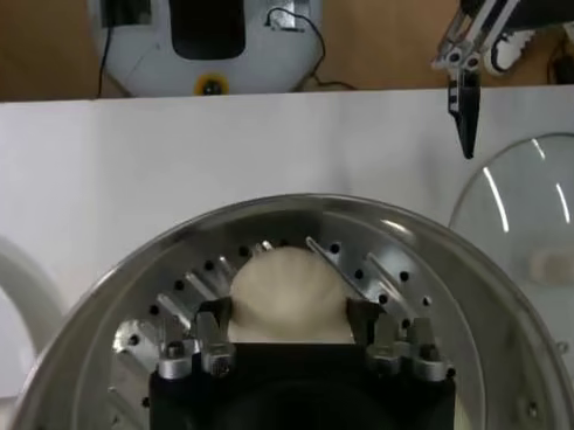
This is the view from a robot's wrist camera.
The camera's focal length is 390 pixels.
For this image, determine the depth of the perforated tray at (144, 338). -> Around 9.5 in
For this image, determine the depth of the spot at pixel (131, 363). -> Around 9.4 in
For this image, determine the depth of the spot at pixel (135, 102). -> Around 15.3 in
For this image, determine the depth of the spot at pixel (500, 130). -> Around 17.9 in
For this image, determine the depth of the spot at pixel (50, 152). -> Around 14.7 in
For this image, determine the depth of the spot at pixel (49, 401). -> Around 7.3 in
